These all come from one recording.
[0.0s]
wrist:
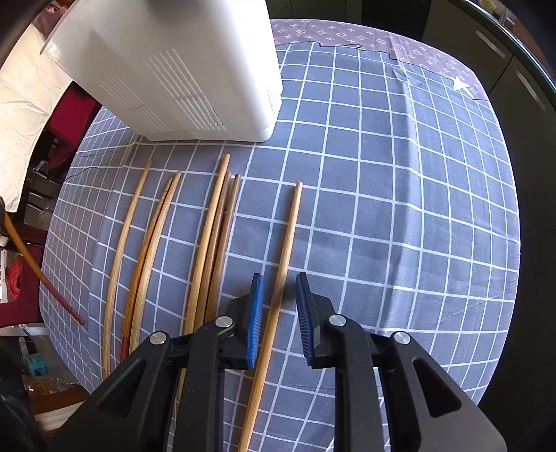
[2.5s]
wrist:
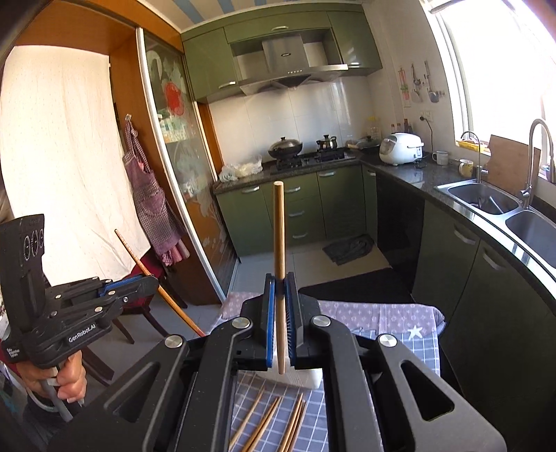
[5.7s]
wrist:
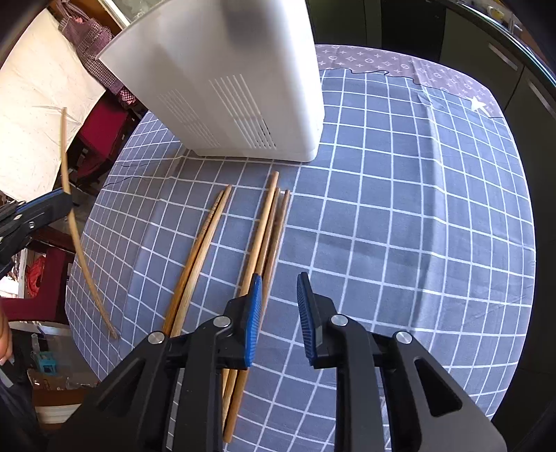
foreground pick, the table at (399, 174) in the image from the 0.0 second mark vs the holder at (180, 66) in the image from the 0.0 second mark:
The holder
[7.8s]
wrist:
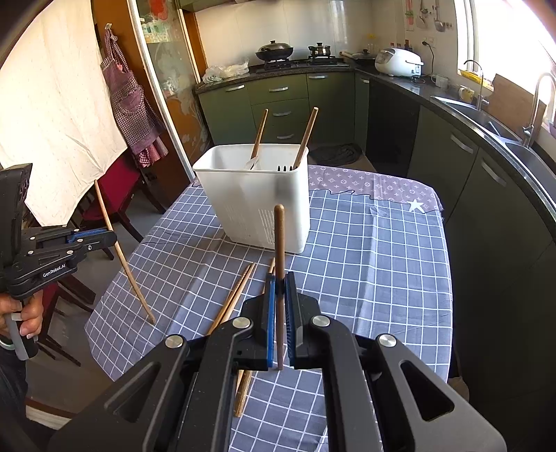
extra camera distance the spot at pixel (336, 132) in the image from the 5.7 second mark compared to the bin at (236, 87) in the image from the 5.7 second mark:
74 millimetres
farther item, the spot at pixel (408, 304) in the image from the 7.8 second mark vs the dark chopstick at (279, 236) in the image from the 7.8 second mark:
The spot at pixel (408, 304) in the image from the 7.8 second mark
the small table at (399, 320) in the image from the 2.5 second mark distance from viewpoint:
427 millimetres
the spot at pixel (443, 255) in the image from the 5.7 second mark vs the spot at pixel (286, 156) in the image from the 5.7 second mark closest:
The spot at pixel (443, 255) in the image from the 5.7 second mark
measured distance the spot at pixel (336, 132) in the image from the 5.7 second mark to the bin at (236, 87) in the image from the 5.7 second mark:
109 millimetres
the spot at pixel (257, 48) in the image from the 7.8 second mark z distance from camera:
1495 millimetres
